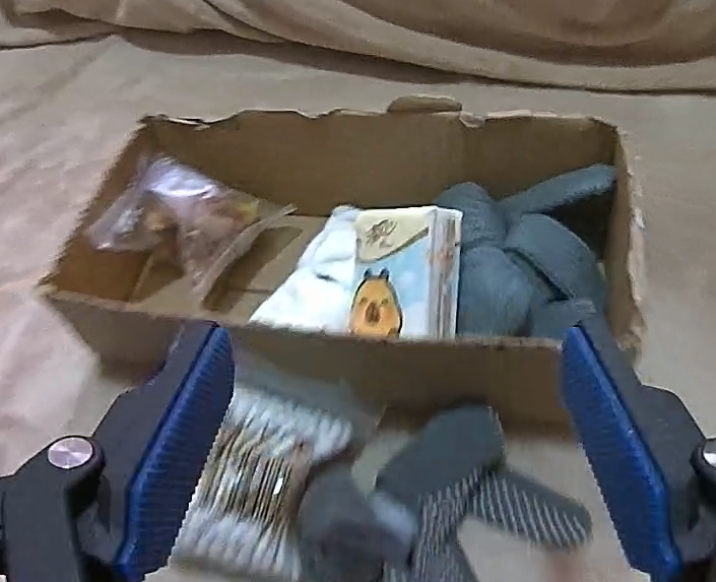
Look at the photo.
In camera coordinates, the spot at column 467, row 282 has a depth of 25 centimetres.
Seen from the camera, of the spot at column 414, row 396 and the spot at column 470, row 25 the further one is the spot at column 470, row 25.
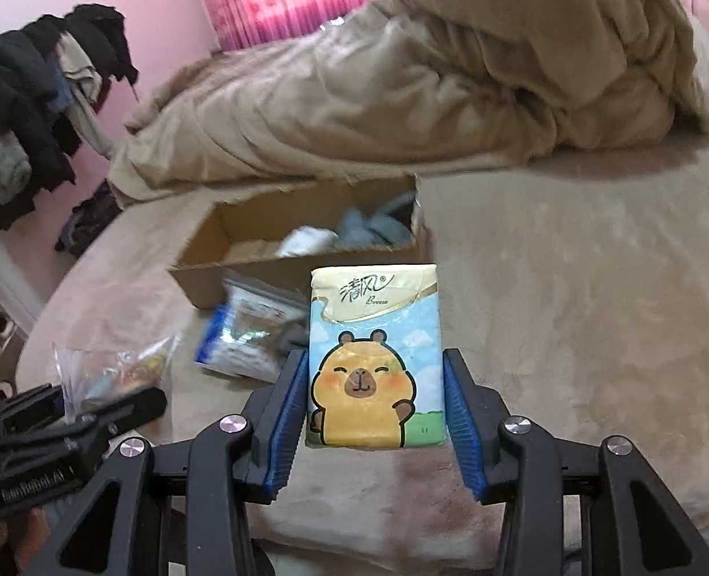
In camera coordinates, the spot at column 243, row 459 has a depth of 7 centimetres.
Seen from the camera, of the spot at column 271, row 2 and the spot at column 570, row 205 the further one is the spot at column 271, row 2.
